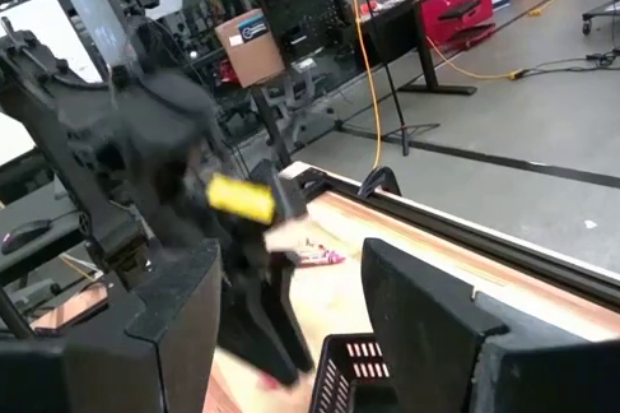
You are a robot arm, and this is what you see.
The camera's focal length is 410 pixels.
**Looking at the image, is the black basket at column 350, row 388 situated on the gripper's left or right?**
right

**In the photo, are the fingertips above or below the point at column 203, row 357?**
above

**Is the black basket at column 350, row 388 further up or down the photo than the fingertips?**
down

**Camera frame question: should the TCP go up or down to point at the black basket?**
down

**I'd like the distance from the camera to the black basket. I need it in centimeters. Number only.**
39.4

